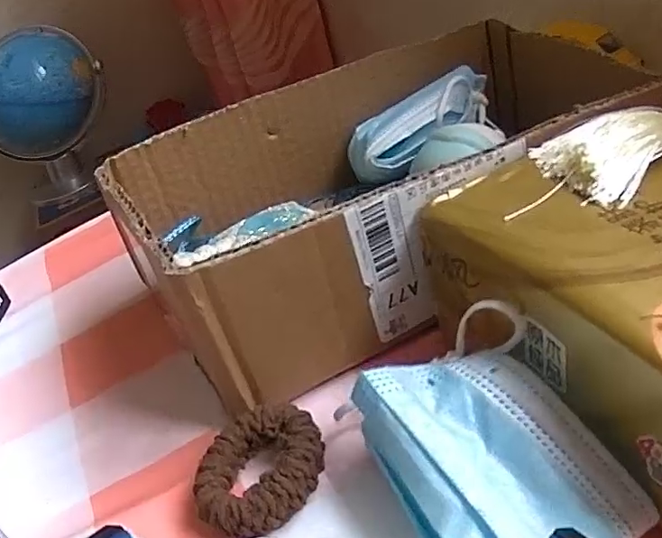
Prompt: Tell me how far into the scene the surface at (612, 400) sits, measured from the camera.
Response: In this image, the depth of the surface at (612, 400) is roughly 15.8 cm.

Prompt: Compute the depth of the surface at (297, 277) in camera coordinates.
Response: Judging by eye, the surface at (297, 277) is 21.5 cm from the camera.

Prompt: How distant is the surface at (469, 506) from the surface at (282, 143)?
Response: In the real scene, the surface at (282, 143) and the surface at (469, 506) are separated by 22.6 cm, point to point.

Prompt: The surface at (362, 448) is how far from the camera?
Response: The camera sees the surface at (362, 448) at a depth of 21.5 cm.

Prompt: Do you think the surface at (469, 506) or the surface at (410, 380) is closer to the camera?
Response: Depth-wise, of the surface at (469, 506) and the surface at (410, 380), the nearer is the surface at (469, 506).

Prompt: Depth ordering question: the surface at (245, 232) in front of the surface at (282, 143) relative to the camera?
Response: Yes.

Prompt: Calculate the distance from the surface at (297, 277) to the surface at (612, 400).
Response: distance from the surface at (297, 277) to the surface at (612, 400) is roughly 10.5 cm

Prompt: How far is the surface at (410, 380) located from the surface at (245, 232)?
Response: Taking depth into account, the surface at (410, 380) and the surface at (245, 232) are 12.7 cm apart.

